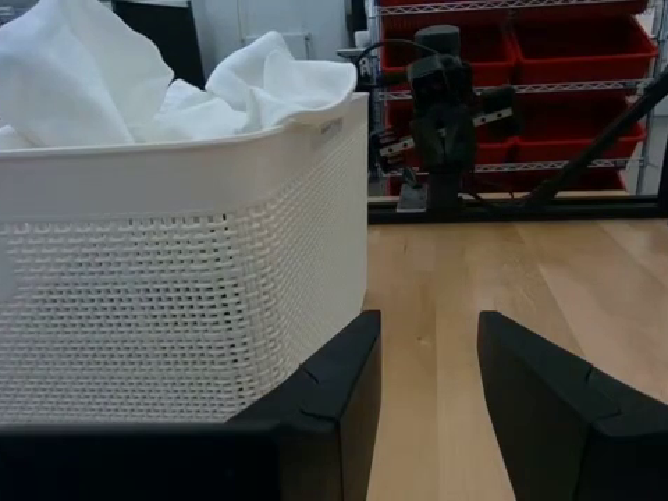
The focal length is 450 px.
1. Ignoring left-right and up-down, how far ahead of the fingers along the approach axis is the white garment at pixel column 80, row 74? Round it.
5 in.
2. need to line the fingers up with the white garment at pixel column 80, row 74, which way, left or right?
The white garment at pixel column 80, row 74? left.
